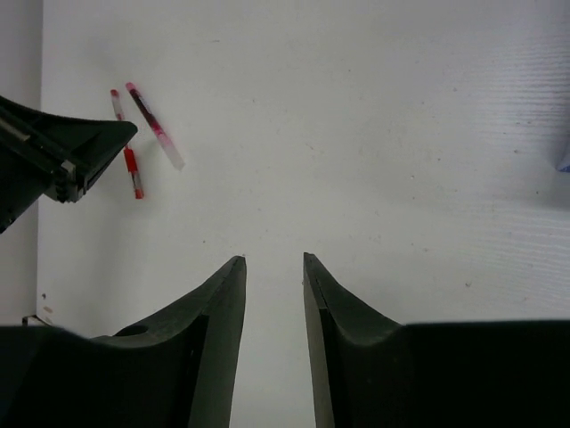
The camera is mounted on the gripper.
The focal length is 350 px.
The red pen seen at (166,144) lies ahead of the gripper tips, along the gripper axis, by 23.8 centimetres.
The side of the gripper that the red pen seen at (166,144) is on is the left.
